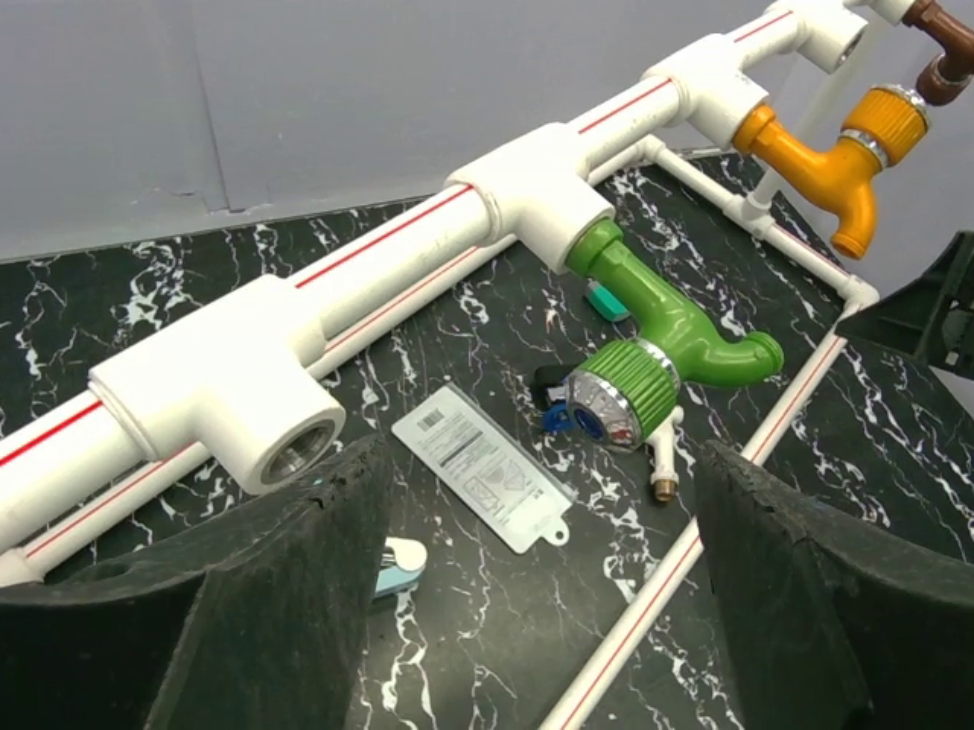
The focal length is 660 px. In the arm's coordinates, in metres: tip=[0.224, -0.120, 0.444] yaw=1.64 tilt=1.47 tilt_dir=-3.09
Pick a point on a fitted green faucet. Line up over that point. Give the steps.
Fitted green faucet: pixel (623, 387)
Going straight down, the gripper lands at: (409, 702)
Offset right in the picture ≈ 0.044 m
Offset up in the picture ≈ 0.061 m
Picture right, in the arm's axes = (cos(yaw), sin(yaw)) = (cos(1.64), sin(1.64)) = (-0.069, 0.998)
Picture up, in the arm's axes = (-sin(yaw), cos(yaw)) = (-0.998, -0.069)
Move = offset right * picture right + offset up * picture up = 0.044 * (-0.069, 0.998) + 0.061 * (-0.998, -0.069) = (-0.064, 0.040) m
Goal = tip + move = (0.224, -0.120) + (-0.064, 0.040) = (0.160, -0.080) m
Distance to move = sqrt((-0.064)^2 + 0.040^2) = 0.075 m
Already lined up (within 0.02 m)? 0.075 >= 0.02, so no
